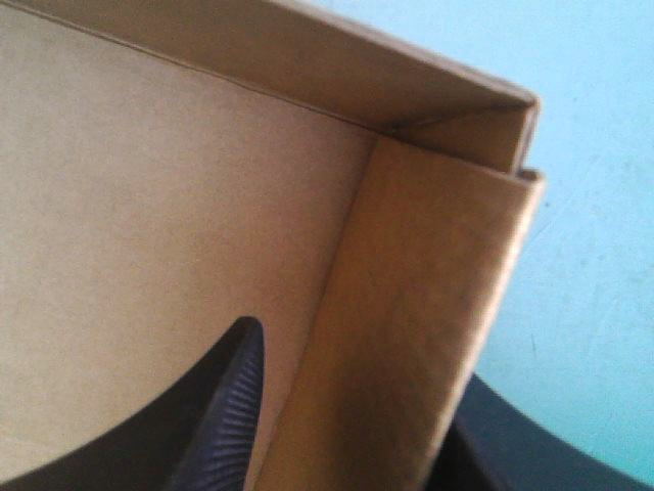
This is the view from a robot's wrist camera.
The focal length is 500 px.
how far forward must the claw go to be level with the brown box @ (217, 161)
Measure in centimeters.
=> Roughly 6.8 centimetres ahead of the tips.
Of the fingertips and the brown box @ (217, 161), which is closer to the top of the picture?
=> The brown box @ (217, 161) is closer to the top edge than the fingertips.
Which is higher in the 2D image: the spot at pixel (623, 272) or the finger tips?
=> In the 2D image, the spot at pixel (623, 272) appears higher than the finger tips.
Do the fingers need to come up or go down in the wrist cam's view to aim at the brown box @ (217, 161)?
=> It has to go up to point at the brown box @ (217, 161).
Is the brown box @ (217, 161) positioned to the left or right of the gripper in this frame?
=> I'm going with left.
